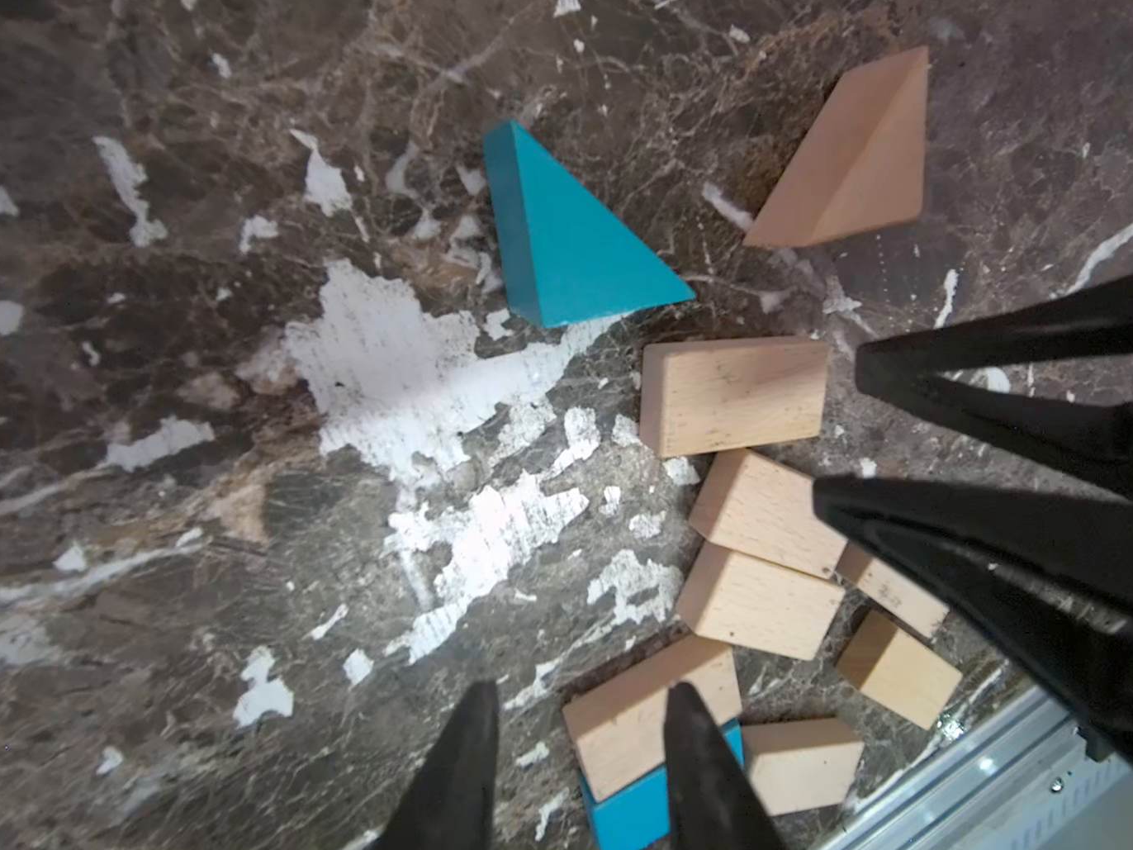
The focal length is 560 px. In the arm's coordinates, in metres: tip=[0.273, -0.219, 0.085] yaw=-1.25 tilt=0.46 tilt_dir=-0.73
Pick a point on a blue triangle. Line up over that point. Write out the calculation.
Blue triangle: at (571, 249)
Spot straight below the gripper: (482, 526)
Error right in the image ≈ 0.015 m
Error up in the image ≈ 0.072 m
Image right, in the arm's axes = (cos(yaw), sin(yaw)) = (cos(-1.25), sin(-1.25)) = (0.315, -0.949)
Image up, in the arm's axes = (-sin(yaw), cos(yaw)) = (0.949, 0.315)
Move = error right × image right + error up × image up = 0.015 × (0.315, -0.949) + 0.072 × (0.949, 0.315) = (0.073, 0.008) m
New position = tip + move = (0.273, -0.219) + (0.073, 0.008) = (0.346, -0.211) m
Length of the move = √(0.073² + 0.008²) = 0.073 m
Already lined up (within 0.02 m)? 0.073 ≥ 0.02, so no
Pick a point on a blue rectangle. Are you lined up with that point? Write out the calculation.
Blue rectangle: at (631, 814)
Spot straight below the gripper: (482, 526)
Error right in the image ≈ 0.044 m
Error up in the image ≈ -0.106 m
Image right, in the arm's axes = (cos(yaw), sin(yaw)) = (cos(-1.25), sin(-1.25)) = (0.315, -0.949)
Image up, in the arm's axes = (-sin(yaw), cos(yaw)) = (0.949, 0.315)
Move = error right × image right + error up × image up = 0.044 × (0.315, -0.949) + (-0.106) × (0.949, 0.315) = (-0.087, -0.075) m
New position = tip + move = (0.273, -0.219) + (-0.087, -0.075) = (0.186, -0.294) m
Length of the move = √((-0.087)² + (-0.075)²) = 0.115 m
Lined up (within 0.02 m)? 0.115 ≥ 0.02, so no
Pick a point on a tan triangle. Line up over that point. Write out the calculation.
Tan triangle: at (850, 162)
Spot straight below the gripper: (482, 526)
Error right in the image ≈ 0.095 m
Error up in the image ≈ 0.093 m
Image right, in the arm's axes = (cos(yaw), sin(yaw)) = (cos(-1.25), sin(-1.25)) = (0.315, -0.949)
Image up, in the arm's axes = (-sin(yaw), cos(yaw)) = (0.949, 0.315)
Move = error right × image right + error up × image up = 0.095 × (0.315, -0.949) + 0.093 × (0.949, 0.315) = (0.118, -0.061) m
New position = tip + move = (0.273, -0.219) + (0.118, -0.061) = (0.391, -0.280) m
Length of the move = √(0.118² + (-0.061)²) = 0.133 m
Already lined up (within 0.02 m)? 0.133 ≥ 0.02, so no
